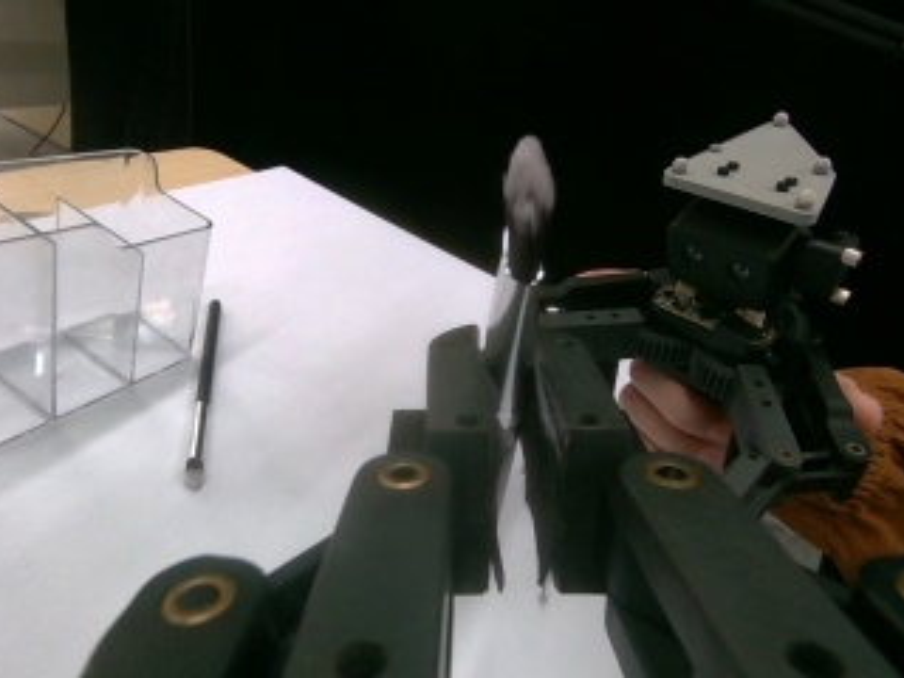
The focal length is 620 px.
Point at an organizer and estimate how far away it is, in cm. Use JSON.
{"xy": [26, 261], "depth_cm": 22.7}
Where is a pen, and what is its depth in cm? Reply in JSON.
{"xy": [196, 473], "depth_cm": 28.1}
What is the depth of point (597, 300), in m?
0.27
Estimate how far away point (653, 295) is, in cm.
25.1
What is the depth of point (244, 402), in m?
0.34
